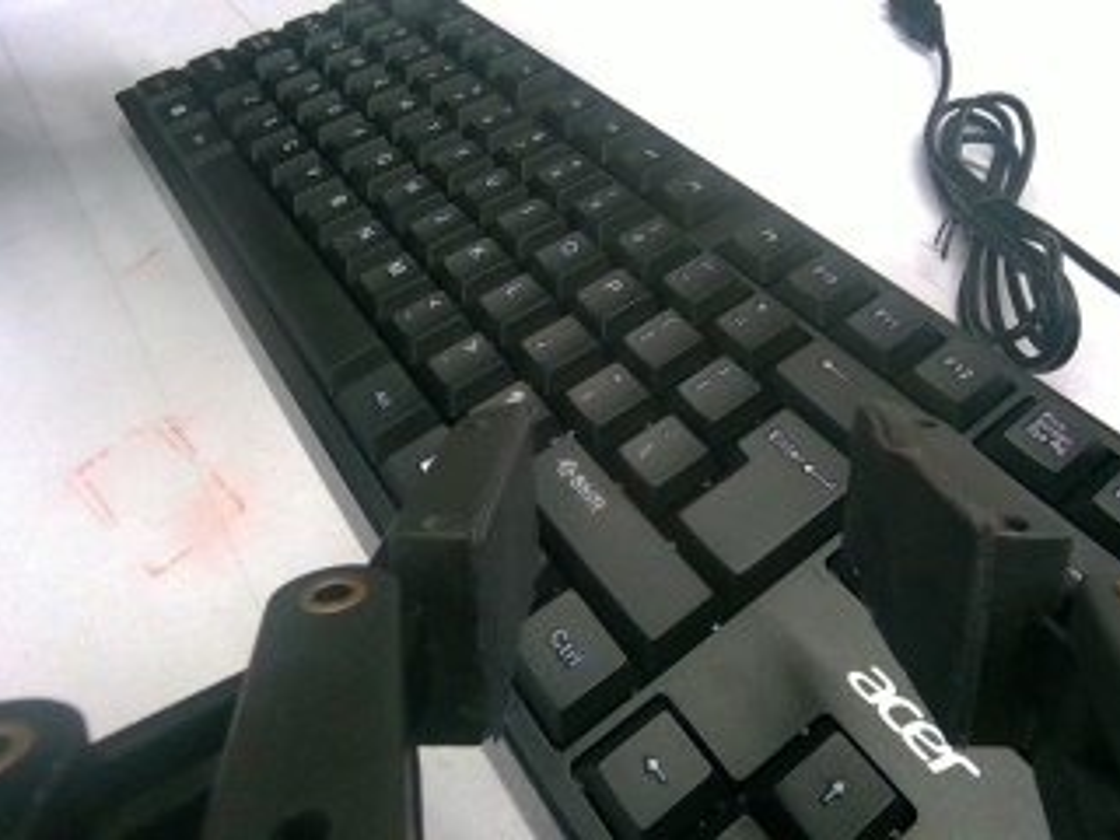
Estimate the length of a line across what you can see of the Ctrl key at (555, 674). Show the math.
True span ≈ 1.6 cm
Edge pixels: (527, 695), (607, 638)
Span in the image = sqrt((607 - 527)^2 + (695 - 638)^2) = 98 px
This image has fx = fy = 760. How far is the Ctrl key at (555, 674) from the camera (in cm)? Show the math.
Distance = focal length * true span / span in the image = 760 * 1.6 / 98 = 12.4 cm
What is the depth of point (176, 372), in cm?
20.3
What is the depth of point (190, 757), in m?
0.062
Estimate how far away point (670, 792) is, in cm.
11.4
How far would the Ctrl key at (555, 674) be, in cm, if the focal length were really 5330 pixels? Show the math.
Distance = focal length * true span / span in the image = 5330 * 1.6 / 98 = 87.0 cm
